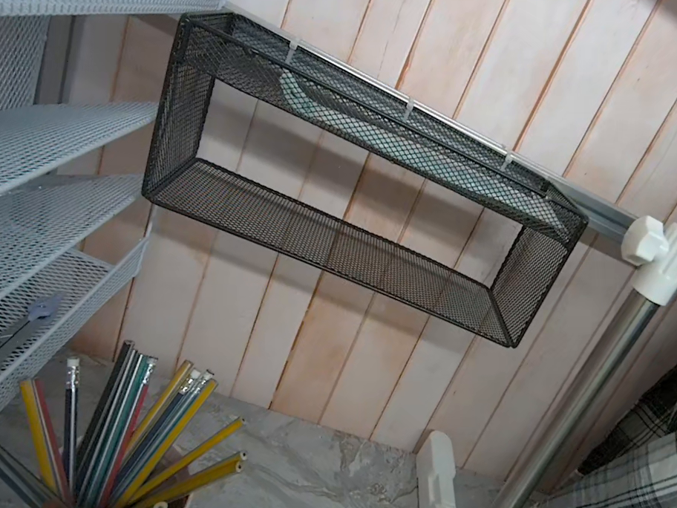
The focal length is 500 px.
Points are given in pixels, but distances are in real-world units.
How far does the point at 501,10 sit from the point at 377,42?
0.123 m

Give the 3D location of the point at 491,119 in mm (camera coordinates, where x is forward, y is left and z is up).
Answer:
(501, -161, 131)

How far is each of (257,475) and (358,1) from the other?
0.455m

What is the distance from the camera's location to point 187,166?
0.474m

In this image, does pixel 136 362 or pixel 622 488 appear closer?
pixel 136 362

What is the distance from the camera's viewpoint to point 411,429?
0.653 meters

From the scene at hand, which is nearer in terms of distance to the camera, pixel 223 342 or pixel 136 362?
pixel 136 362

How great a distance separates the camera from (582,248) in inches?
21.61

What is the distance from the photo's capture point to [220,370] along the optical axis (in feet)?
2.095

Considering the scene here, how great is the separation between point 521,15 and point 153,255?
0.448m

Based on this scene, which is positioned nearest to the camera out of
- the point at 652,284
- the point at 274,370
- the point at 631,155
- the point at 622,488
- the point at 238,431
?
the point at 652,284

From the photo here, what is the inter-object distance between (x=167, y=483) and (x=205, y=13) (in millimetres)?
321

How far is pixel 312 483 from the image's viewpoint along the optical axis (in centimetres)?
55.7

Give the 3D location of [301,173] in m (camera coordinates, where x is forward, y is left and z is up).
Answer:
(0.544, 0.033, 0.078)

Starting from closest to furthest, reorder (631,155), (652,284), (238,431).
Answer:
(652,284) → (631,155) → (238,431)

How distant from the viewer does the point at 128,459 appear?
35.9 centimetres

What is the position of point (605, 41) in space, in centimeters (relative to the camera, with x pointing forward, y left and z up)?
(46.2, -26.7, 19.9)

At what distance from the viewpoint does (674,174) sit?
1.644 ft

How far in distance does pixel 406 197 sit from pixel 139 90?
272 mm

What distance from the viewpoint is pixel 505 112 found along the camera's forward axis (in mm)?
497

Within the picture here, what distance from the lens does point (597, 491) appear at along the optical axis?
1.410 ft

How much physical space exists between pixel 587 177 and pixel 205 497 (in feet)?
1.634
